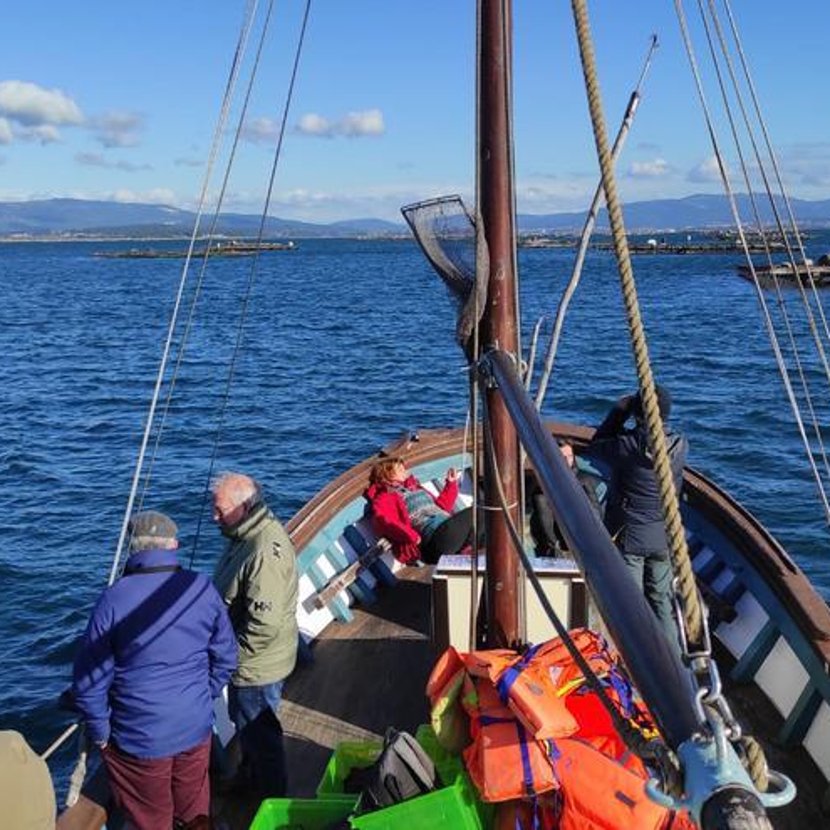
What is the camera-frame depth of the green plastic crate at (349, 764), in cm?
497.7
